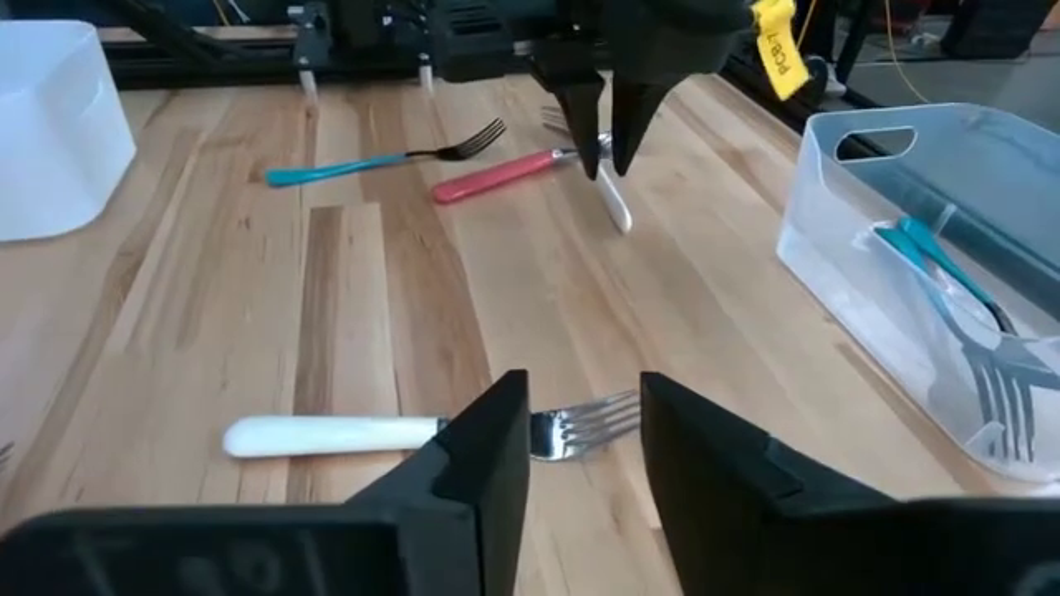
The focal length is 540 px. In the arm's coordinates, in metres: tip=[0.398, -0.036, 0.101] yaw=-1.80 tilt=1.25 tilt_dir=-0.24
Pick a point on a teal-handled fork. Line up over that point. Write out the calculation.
Teal-handled fork: pixel (289, 176)
Spot straight below the gripper: below the picture
Error right in the picture ~ -0.183 m
Error up in the picture ~ 0.269 m
Picture right, in the arm's axes = (cos(yaw), sin(yaw)) = (cos(-1.80), sin(-1.80)) = (-0.227, -0.974)
Picture up, in the arm's axes = (-sin(yaw), cos(yaw)) = (0.974, -0.227)
Move = error right * picture right + error up * picture up = -0.183 * (-0.227, -0.974) + 0.269 * (0.974, -0.227) = (0.304, 0.117) m
New position = tip + move = (0.398, -0.036) + (0.304, 0.117) = (0.702, 0.081) m
Distance to move = sqrt(0.304**2 + 0.117**2) = 0.326 m
Lined up to begin with (within 0.02 m)? 0.326 >= 0.02, so no
